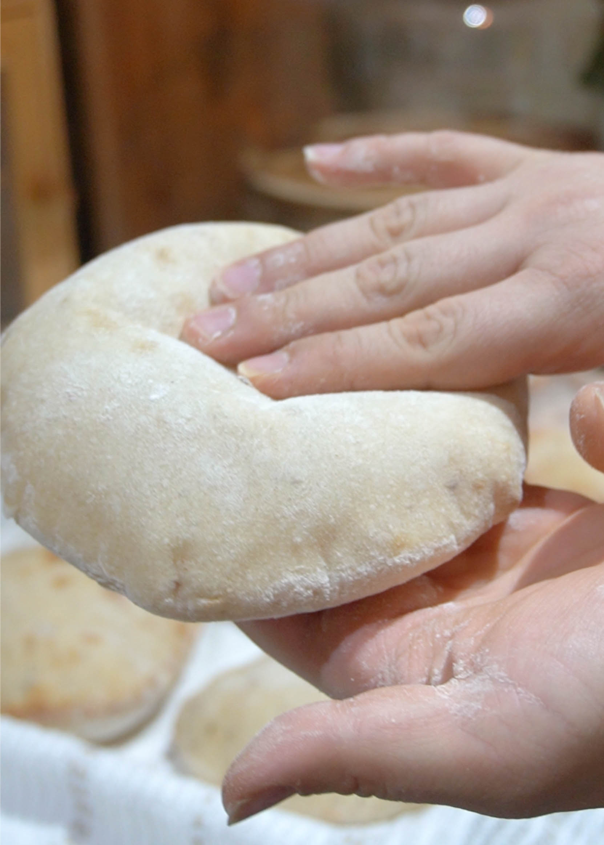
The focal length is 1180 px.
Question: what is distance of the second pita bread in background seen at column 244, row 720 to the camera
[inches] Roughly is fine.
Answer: That's 26 inches.

